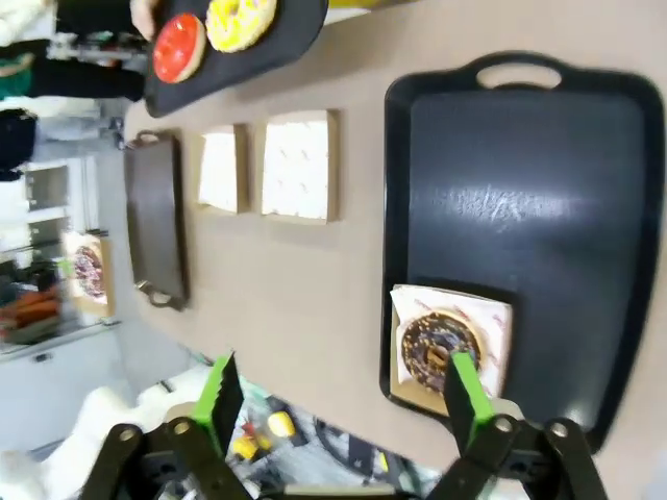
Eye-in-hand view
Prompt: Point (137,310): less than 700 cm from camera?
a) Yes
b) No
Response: a

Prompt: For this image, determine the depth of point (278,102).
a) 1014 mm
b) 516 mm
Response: b

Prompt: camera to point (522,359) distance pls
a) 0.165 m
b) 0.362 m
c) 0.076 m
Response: b

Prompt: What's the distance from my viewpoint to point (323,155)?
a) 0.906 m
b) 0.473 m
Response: b

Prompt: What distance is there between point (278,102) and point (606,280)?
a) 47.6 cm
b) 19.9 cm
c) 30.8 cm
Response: a

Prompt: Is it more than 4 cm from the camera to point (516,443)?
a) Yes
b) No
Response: a

